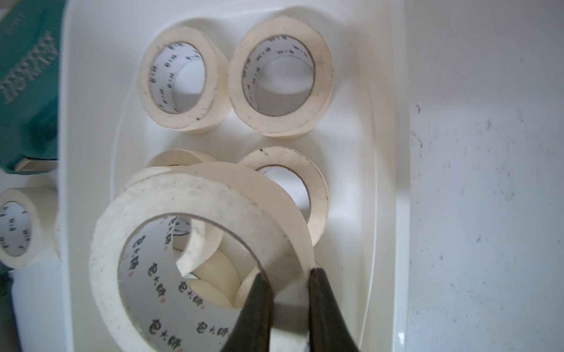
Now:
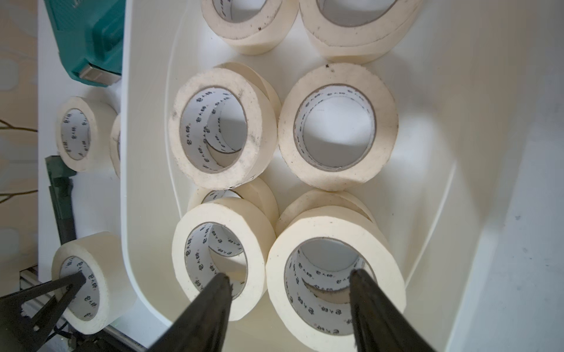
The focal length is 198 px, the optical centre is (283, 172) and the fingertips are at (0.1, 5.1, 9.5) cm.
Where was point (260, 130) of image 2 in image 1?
[203, 221]
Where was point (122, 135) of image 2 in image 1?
[61, 234]
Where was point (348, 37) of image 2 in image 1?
[275, 124]
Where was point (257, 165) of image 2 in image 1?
[206, 250]
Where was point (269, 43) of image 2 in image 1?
[210, 126]
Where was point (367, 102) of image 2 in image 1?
[299, 179]
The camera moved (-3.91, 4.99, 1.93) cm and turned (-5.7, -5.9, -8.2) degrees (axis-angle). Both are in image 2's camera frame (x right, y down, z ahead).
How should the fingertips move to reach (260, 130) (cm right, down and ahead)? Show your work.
Same point in image 1: (203, 221)
Lens distortion: small, but non-square pixels can throw off triangulation
Depth ≈ 17.9 cm
Right of the camera ≈ -2.1 cm
Down from the camera ≈ -3.6 cm
From the fingertips = (right, down, depth) − fingertips = (-2.1, -3.6, 17.9) − (0.1, 5.1, 9.5) = (-2.2, -8.7, 8.4) cm
If I closed now, would that point be between the fingertips? no
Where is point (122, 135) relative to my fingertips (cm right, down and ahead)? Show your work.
Same point in image 1: (61, 234)
Lens distortion: small, but non-square pixels can throw off triangulation
Depth ≈ 21.5 cm
Right of the camera ≈ -17.7 cm
Down from the camera ≈ -3.8 cm
From the fingertips = (right, down, depth) − fingertips = (-17.7, -3.8, 21.5) − (0.1, 5.1, 9.5) = (-17.8, -8.9, 12.0) cm
If I closed now, would that point be between the fingertips? no
